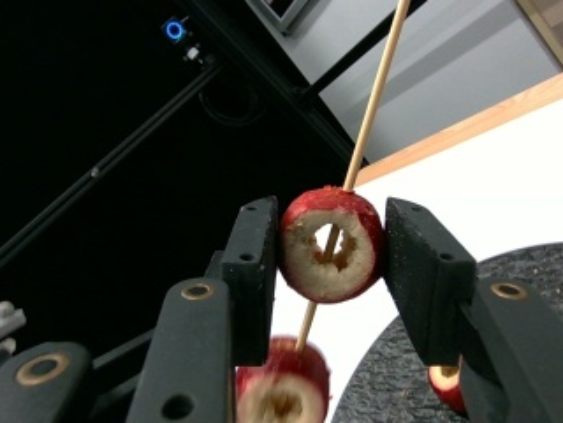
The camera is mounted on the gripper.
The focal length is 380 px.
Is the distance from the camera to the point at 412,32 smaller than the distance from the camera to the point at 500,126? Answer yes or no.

no

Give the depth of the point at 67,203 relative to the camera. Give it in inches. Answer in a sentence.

I'd estimate 42.6 in.

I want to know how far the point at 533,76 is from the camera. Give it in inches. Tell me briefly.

46.6 in from the camera.

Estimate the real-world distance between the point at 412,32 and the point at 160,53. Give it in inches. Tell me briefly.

33.9 in

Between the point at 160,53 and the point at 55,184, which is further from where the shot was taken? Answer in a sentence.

The point at 160,53 is the farther one.

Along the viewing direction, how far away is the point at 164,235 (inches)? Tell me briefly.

Looks like 49.1 in.

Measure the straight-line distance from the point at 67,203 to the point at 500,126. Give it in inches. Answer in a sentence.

I'd say 42.4 in.

